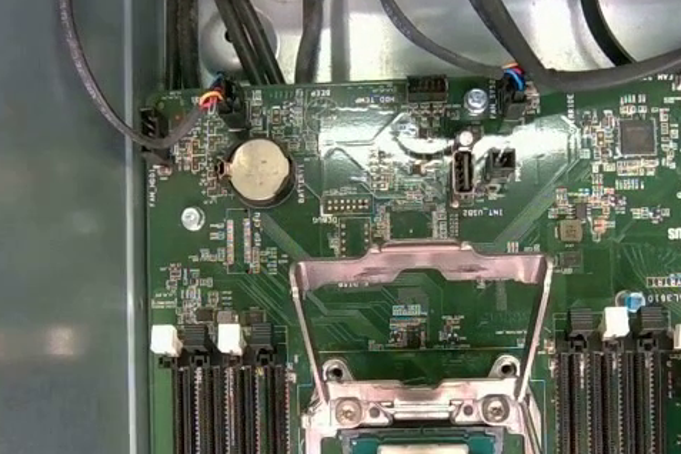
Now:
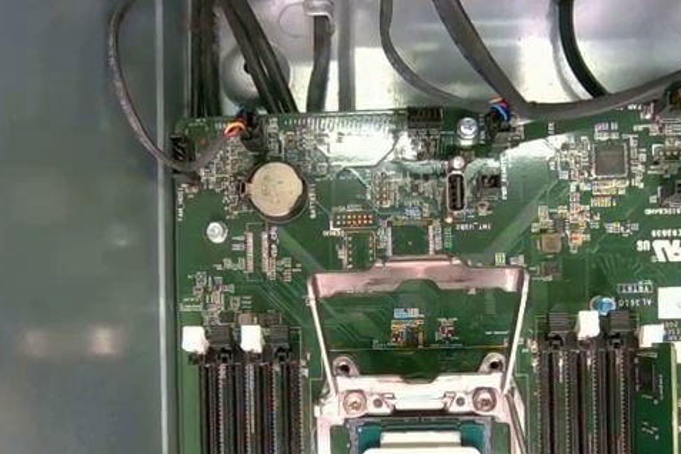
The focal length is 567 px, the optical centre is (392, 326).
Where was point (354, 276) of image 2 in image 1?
[346, 264]
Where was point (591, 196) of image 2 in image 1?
[616, 177]
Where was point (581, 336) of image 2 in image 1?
[607, 336]
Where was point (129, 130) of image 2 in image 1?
[87, 98]
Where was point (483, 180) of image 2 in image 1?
[494, 159]
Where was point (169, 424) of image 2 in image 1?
[138, 436]
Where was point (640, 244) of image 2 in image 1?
[671, 232]
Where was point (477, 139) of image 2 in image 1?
[487, 113]
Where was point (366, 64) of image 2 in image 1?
[361, 32]
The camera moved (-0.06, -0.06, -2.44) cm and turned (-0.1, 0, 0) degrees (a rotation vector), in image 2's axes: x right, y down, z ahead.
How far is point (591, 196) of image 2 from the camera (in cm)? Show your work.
In image 1: (616, 177)
Lens distortion: small
Corrected for the turn = (616, 177) rotated by (0.1, 0, 0) degrees = (616, 176)
Parallax in x = 616 − 591 = 25 px
Pixels from centre = 616 − 392 = 224 px
Depth = (focal length × move right − pixels from centre × move ahead) / parallax = (567 × (-0.06) − 224 × (-2.44)) / 25 = (-34.02 − (-546.56)) / 25 = 512.54 / 25 = 20.5 cm
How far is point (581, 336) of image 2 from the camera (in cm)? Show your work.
In image 1: (607, 336)
Lens distortion: small
Corrected for the turn = (607, 336) rotated by (0.1, 0, 0) degrees = (607, 335)
Parallax in x = 607 − 581 = 26 px
Pixels from centre = 607 − 392 = 215 px
Depth = (focal length × move right − pixels from centre × move ahead) / parallax = (567 × (-0.06) − 215 × (-2.44)) / 26 = (-34.02 − (-524.6)) / 26 = 490.58 / 26 = 18.9 cm
